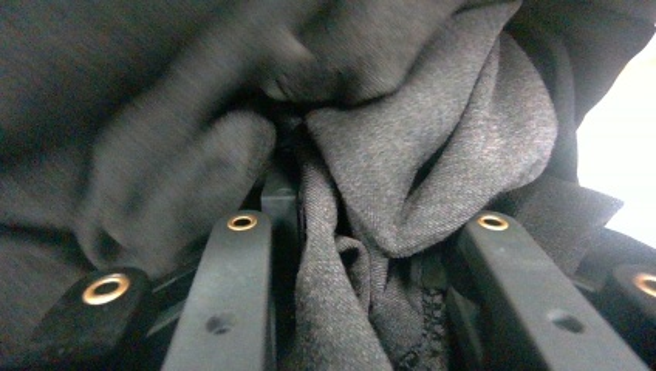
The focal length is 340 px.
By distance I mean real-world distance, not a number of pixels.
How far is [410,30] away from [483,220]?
4.6 centimetres

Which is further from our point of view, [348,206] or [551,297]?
[348,206]

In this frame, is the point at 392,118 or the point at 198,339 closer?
the point at 198,339

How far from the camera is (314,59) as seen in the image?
8.5 centimetres

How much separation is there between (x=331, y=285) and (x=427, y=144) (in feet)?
0.122

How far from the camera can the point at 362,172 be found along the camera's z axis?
7.6cm

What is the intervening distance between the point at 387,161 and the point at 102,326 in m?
0.060

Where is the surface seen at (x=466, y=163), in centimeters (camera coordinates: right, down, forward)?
(3.1, -0.5, 7.5)

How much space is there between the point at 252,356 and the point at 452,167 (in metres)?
0.055

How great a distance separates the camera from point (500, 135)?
77mm

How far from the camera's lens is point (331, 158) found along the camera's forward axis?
80 millimetres

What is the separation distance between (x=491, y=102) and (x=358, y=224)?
0.043 metres

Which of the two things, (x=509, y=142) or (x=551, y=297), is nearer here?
(x=551, y=297)

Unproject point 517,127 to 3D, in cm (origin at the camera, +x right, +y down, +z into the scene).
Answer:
(4.4, -1.4, 7.8)

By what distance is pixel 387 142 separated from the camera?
75 millimetres

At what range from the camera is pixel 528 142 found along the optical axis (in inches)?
3.06

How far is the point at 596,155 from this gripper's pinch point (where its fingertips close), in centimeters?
21.2

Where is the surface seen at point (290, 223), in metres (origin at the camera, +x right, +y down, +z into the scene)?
(-0.009, 0.009, 0.080)

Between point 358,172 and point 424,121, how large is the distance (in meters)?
0.019

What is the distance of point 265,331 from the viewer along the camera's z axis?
0.156 ft

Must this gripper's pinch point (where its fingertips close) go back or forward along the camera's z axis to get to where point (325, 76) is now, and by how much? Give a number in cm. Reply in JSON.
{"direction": "back", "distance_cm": 2.9}

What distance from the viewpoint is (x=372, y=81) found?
77 mm

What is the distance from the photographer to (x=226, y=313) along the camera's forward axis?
50 millimetres

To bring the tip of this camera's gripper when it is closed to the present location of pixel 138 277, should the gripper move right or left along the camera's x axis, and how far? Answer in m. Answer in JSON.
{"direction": "left", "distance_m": 0.039}

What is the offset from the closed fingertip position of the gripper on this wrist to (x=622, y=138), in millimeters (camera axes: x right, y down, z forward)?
(203, -29, 127)
